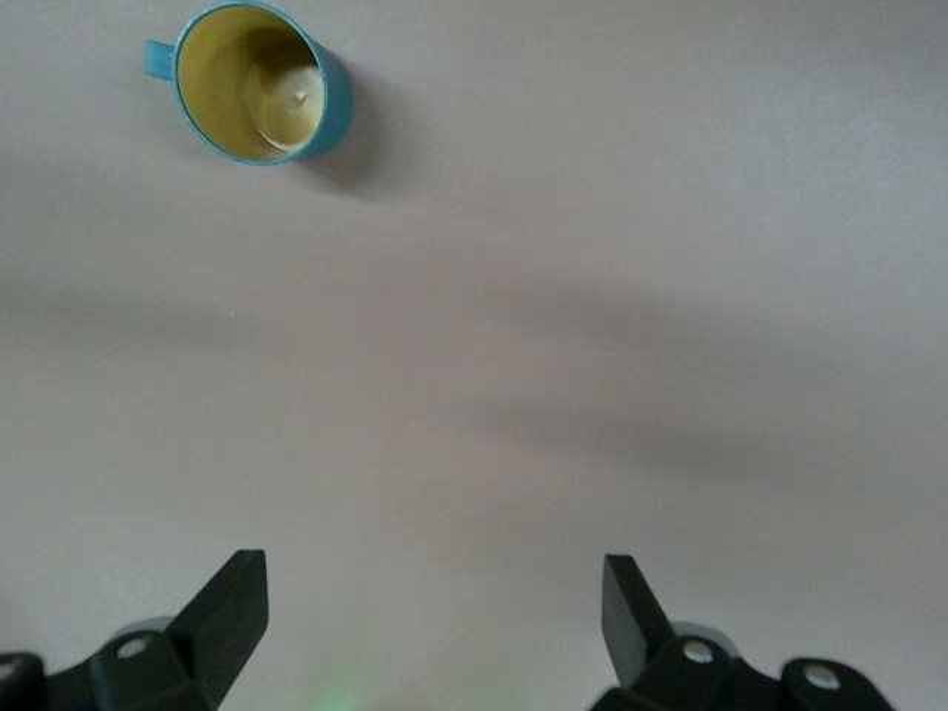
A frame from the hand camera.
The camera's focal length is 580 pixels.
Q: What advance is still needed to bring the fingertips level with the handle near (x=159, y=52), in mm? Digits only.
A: 177
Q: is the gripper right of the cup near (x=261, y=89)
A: Yes.
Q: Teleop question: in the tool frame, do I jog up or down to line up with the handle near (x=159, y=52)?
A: up
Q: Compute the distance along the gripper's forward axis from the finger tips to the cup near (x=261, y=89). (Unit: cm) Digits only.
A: 26.0
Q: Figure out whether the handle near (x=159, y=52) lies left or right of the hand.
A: left
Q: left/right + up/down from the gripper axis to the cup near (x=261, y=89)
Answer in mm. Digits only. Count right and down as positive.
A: -137, -218
